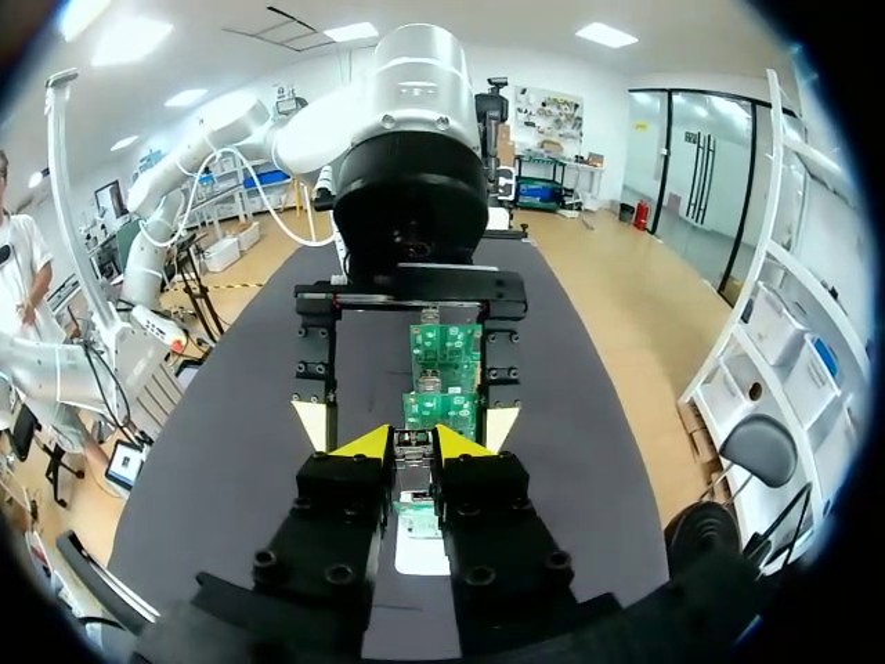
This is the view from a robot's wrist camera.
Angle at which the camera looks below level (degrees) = 40
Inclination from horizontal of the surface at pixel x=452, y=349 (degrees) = 89
